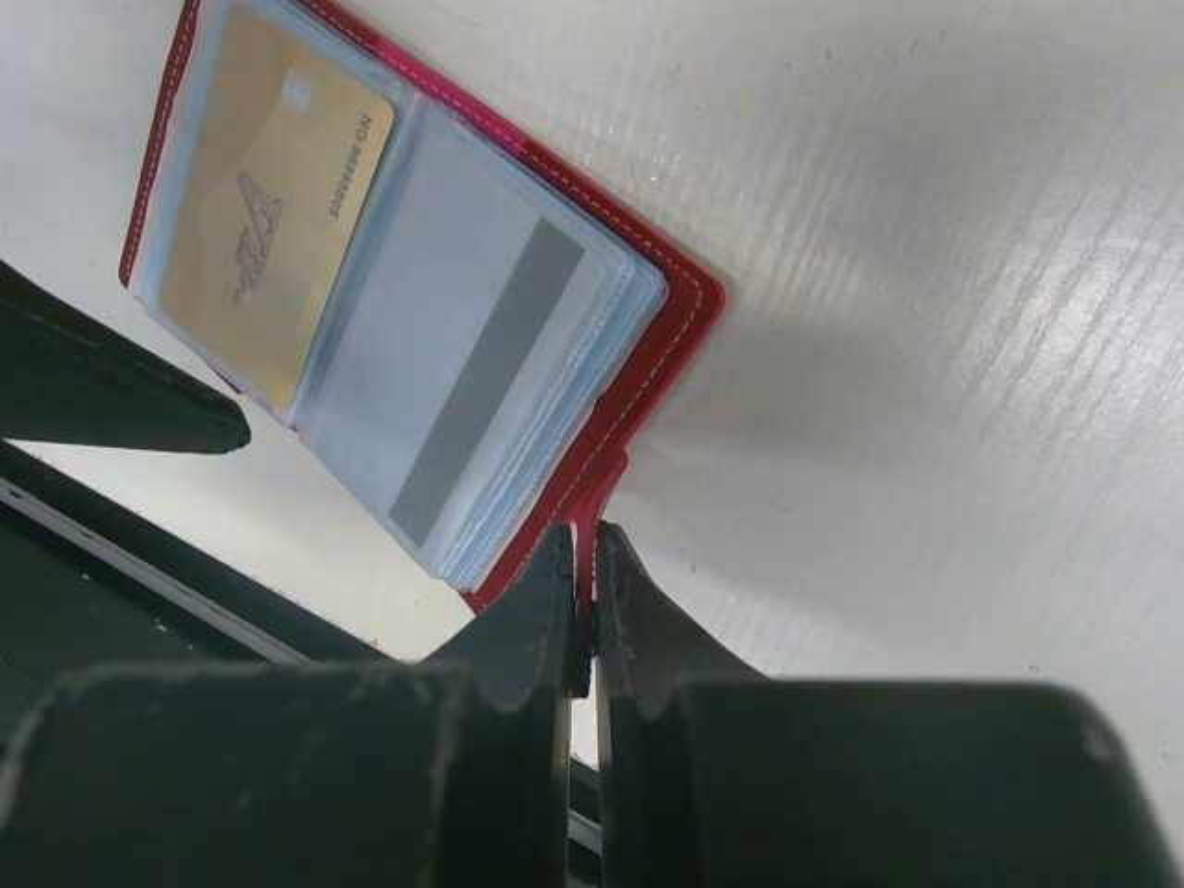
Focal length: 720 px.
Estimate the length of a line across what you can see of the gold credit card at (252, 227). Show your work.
Actual size ≈ 8.5 cm
Edges: (208, 347), (316, 54)
Size in pixels = sqrt((316 - 208)^2 + (347 - 54)^2) = 312 px
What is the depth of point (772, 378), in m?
0.155
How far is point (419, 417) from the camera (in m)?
0.178
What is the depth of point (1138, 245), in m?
0.126
